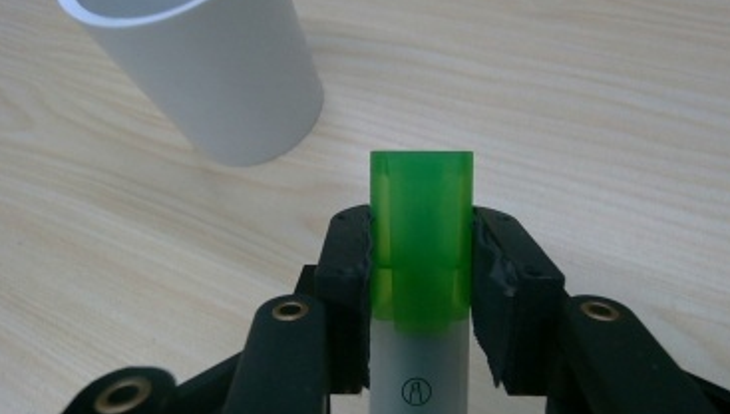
**Question:** Distance of point column 253, row 144 from the lens?
**Answer:** About 22.4 cm

**Question:** In this picture, how far from the camera is the cup at column 201, row 64?
**Answer:** About 17.5 cm

**Question:** Along the viewing direction, how far away is the highlighter at column 420, row 263?
**Answer:** About 9.1 cm

**Question:** What depth would a depth sensor at the camera report for point column 727, row 46?
**Answer:** About 22.4 cm

**Question:** By what amount is point column 643, row 62 deeper than point column 291, row 335?
**Answer:** About 16.4 cm

